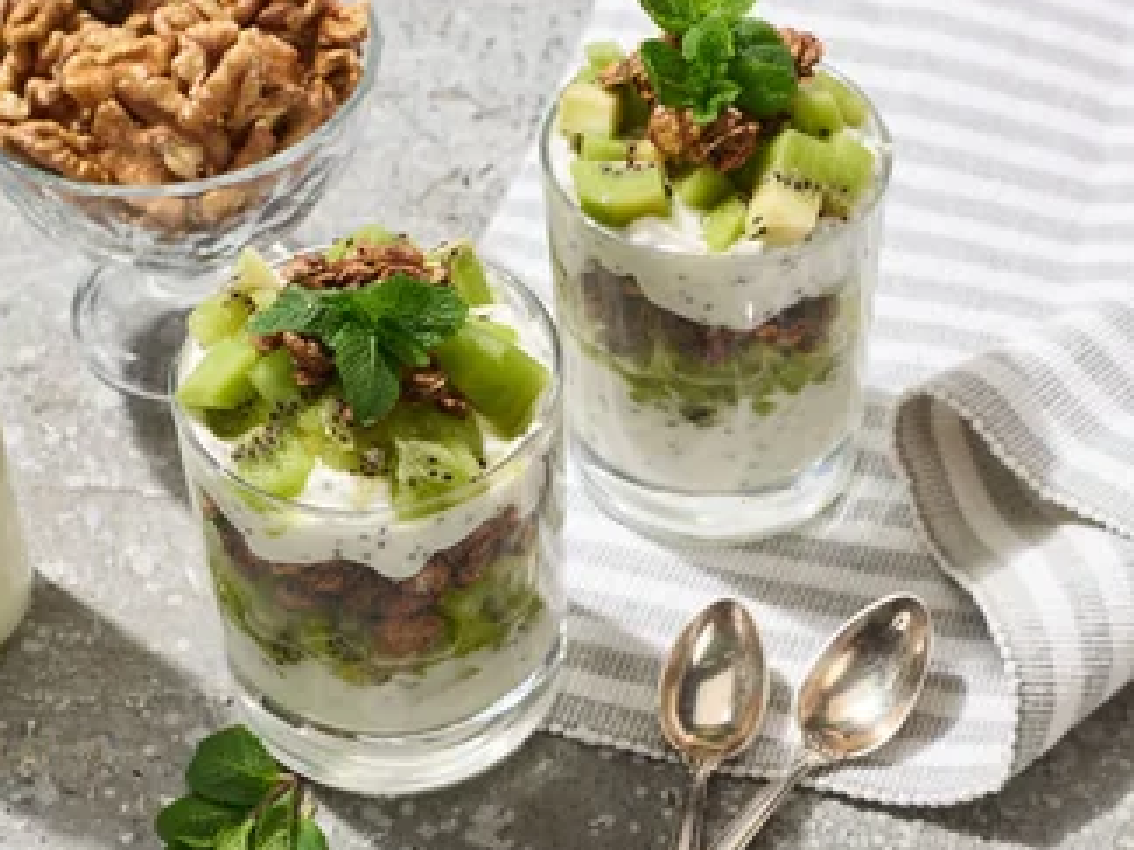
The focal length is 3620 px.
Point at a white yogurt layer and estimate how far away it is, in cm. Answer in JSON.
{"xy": [369, 498], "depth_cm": 71.0}
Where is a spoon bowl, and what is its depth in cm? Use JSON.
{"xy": [715, 687], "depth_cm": 80.2}
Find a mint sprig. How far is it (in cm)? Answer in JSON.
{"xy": [369, 334], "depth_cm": 70.6}
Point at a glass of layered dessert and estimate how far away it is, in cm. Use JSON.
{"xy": [379, 508], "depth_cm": 70.9}
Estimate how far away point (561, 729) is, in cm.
80.0
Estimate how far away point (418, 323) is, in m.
0.709
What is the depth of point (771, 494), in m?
0.835
